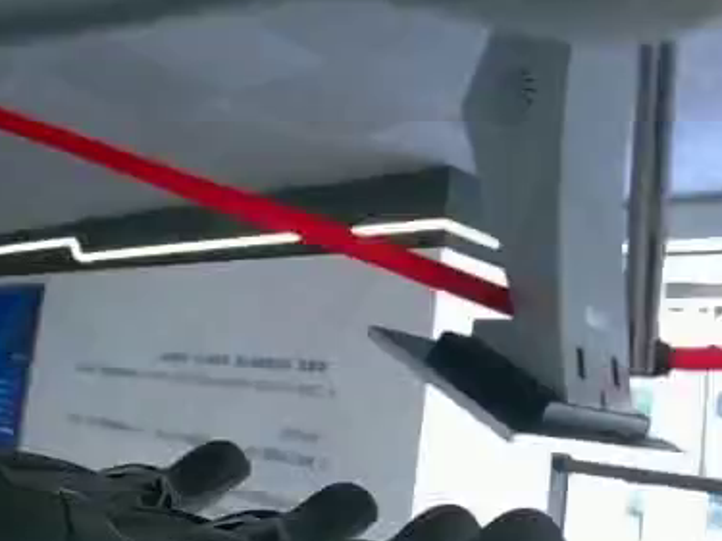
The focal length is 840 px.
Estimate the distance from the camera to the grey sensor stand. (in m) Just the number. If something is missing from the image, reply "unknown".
1.20
